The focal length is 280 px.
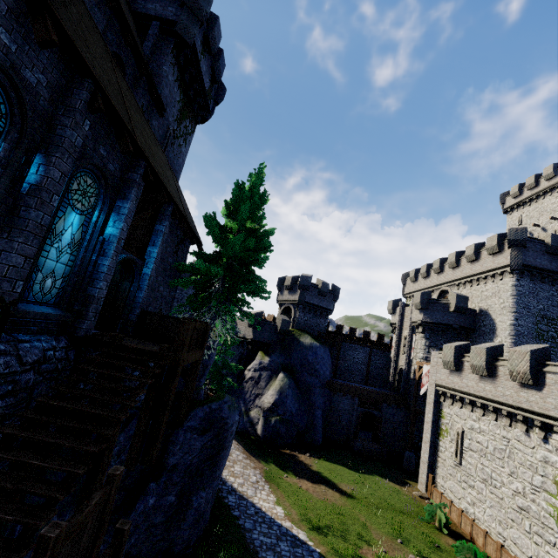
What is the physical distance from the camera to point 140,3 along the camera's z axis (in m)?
16.0

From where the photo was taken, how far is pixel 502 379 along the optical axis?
665 inches

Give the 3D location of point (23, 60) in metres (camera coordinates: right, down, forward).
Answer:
(-4.75, -4.07, 5.20)

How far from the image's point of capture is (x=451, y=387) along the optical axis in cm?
2094

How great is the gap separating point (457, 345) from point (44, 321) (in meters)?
24.1

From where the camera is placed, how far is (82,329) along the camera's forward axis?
26.5 ft

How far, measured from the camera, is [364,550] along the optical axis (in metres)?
13.9

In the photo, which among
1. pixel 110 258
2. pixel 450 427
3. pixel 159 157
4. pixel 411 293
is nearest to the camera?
pixel 110 258

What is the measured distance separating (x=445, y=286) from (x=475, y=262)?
5.38 m

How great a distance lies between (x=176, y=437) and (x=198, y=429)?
0.80 m

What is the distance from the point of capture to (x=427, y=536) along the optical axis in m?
16.3

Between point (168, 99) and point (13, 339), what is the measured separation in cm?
1604

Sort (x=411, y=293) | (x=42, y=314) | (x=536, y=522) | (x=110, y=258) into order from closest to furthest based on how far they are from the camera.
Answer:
(x=42, y=314)
(x=110, y=258)
(x=536, y=522)
(x=411, y=293)

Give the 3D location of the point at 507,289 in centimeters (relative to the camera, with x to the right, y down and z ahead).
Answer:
(2124, 101, 2589)

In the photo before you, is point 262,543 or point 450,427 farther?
point 450,427

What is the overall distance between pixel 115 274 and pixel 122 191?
3.67 m

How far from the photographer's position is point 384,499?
758 inches

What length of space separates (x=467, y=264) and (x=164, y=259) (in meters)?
32.3

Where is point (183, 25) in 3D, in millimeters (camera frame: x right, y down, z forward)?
(-5480, -14539, 16016)

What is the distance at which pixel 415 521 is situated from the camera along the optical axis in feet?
57.5

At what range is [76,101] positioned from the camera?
6.17 meters

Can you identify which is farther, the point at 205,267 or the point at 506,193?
the point at 506,193

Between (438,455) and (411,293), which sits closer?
(438,455)
